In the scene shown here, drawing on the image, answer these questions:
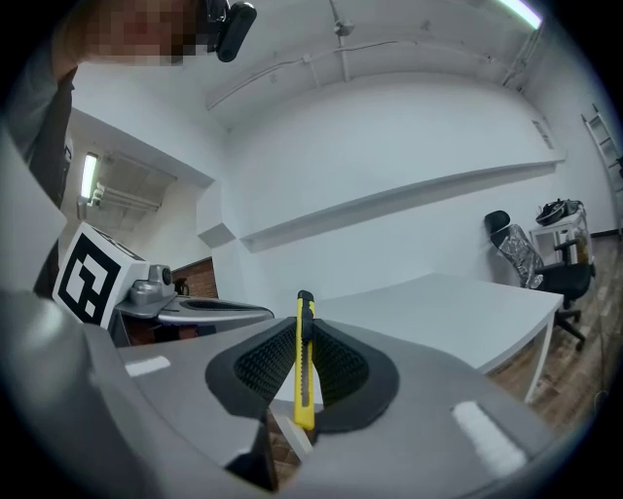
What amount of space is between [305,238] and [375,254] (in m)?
0.618

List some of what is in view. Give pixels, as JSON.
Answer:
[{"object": "utility knife", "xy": [305, 374]}]

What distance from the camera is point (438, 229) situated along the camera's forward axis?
999mm

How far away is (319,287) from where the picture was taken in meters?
1.241

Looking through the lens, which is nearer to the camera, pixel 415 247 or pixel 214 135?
pixel 415 247

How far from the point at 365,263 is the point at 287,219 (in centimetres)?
74.1

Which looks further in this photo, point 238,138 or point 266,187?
point 238,138

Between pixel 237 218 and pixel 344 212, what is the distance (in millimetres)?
1029

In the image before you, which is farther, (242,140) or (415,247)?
(242,140)

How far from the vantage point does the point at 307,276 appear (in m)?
1.280

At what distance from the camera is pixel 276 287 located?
1.352m

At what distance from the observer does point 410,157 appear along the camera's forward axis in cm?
96.6

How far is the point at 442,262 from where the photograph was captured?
97.2cm

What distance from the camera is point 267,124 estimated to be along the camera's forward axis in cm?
138.1

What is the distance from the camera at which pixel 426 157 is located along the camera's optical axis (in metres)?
0.924

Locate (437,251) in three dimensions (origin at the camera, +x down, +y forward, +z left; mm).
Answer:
(53, 991, -1054)

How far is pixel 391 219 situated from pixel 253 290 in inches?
55.12

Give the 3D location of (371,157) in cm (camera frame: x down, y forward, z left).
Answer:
(-72.8, 105.5, -50.4)
